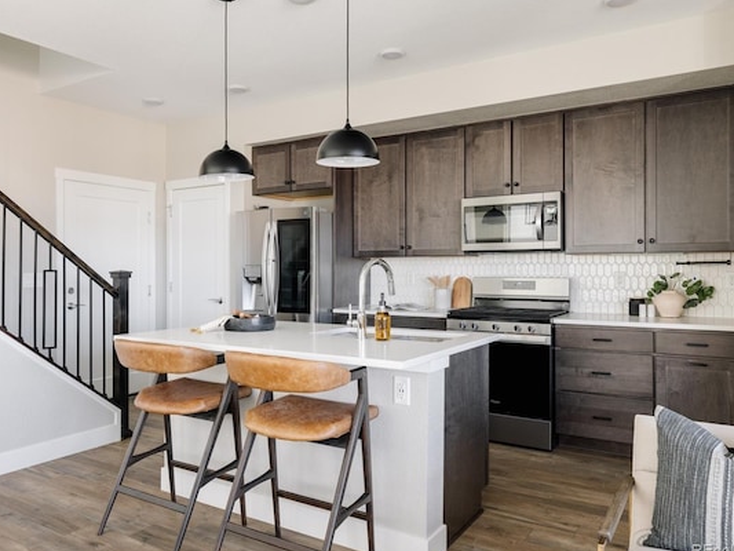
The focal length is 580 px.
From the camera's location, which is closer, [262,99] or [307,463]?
[307,463]

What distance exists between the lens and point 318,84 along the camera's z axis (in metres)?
4.72

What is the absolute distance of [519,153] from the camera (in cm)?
438

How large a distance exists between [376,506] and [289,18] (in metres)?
2.78

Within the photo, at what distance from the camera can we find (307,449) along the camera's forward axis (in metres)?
2.74

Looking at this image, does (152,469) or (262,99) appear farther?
(262,99)

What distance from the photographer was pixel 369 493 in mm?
2346

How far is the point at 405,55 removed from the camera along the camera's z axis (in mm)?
4112

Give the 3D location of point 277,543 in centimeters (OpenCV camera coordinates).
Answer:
(-35, 104, 225)

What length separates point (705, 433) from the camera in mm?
1708

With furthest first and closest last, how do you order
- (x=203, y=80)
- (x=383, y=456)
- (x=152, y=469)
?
(x=203, y=80), (x=152, y=469), (x=383, y=456)

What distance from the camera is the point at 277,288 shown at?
200 inches

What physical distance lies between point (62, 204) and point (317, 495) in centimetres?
391

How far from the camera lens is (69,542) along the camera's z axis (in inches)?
103

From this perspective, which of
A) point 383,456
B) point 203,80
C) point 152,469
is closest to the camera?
point 383,456

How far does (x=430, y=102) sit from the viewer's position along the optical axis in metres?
4.46

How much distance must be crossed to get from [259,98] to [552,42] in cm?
249

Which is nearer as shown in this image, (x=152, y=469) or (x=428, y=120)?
(x=152, y=469)

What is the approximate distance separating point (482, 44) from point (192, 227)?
3.42 meters

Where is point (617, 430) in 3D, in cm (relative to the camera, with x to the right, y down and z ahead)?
(164, 101, 389)

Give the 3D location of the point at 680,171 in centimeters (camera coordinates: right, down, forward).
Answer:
(205, -68, 388)

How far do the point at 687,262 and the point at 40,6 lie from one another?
14.6 feet

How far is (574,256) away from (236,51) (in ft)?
9.64
